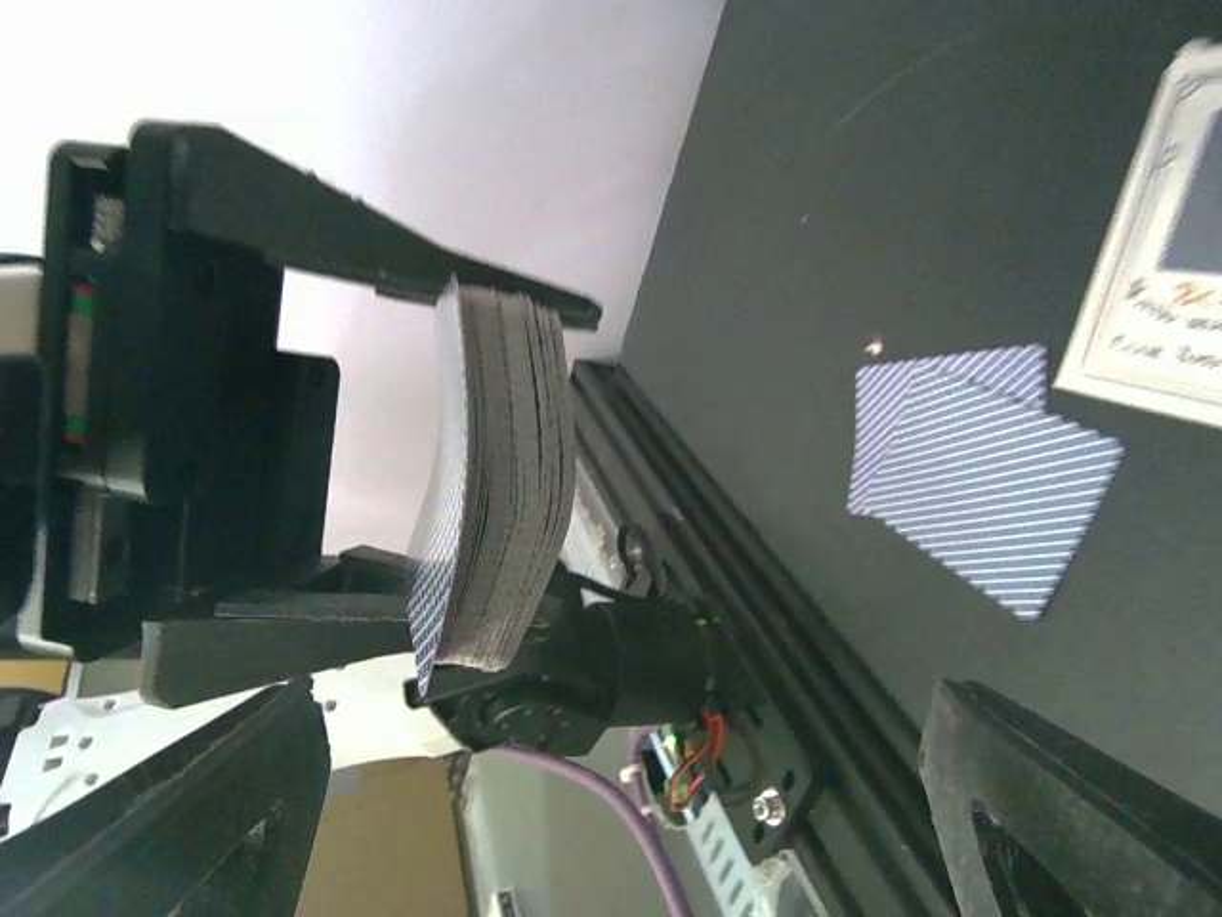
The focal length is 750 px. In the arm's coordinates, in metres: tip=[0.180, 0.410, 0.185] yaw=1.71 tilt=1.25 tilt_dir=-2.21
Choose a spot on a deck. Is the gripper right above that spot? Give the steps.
Deck: pixel (487, 554)
Going straight down, the gripper lands: right of the image
Gap right in the image ≈ -0.020 m
Gap up in the image ≈ 0.023 m
Image right, in the arm's axes = (cos(yaw), sin(yaw)) = (cos(1.71), sin(1.71)) = (-0.139, 0.990)
Image up, in the arm's axes = (-sin(yaw), cos(yaw)) = (-0.990, -0.139)
Move = gap right × image right + gap up × image up = -0.020 × (-0.139, 0.990) + 0.023 × (-0.990, -0.139) = (-0.020, -0.023) m
Goal = tip + move = (0.180, 0.410) + (-0.020, -0.023) = (0.160, 0.387) m
Distance to move = √((-0.020)² + (-0.023)²) = 0.030 m
Lined up (within 0.02 m)? 0.030 ≥ 0.02, so no
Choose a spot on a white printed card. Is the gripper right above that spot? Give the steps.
White printed card: pixel (1156, 251)
Going straight down, the gripper lands: right of the image
Gap right in the image ≈ -0.008 m
Gap up in the image ≈ 0.111 m
Image right, in the arm's axes = (cos(yaw), sin(yaw)) = (cos(1.71), sin(1.71)) = (-0.139, 0.990)
Image up, in the arm's axes = (-sin(yaw), cos(yaw)) = (-0.990, -0.139)
Move = gap right × image right + gap up × image up = -0.008 × (-0.139, 0.990) + 0.111 × (-0.990, -0.139) = (-0.109, -0.023) m
Goal = tip + move = (0.180, 0.410) + (-0.109, -0.023) = (0.071, 0.387) m
Distance to move = √((-0.109)² + (-0.023)²) = 0.111 m
Lined up (within 0.02 m)? 0.111 ≥ 0.02, so no
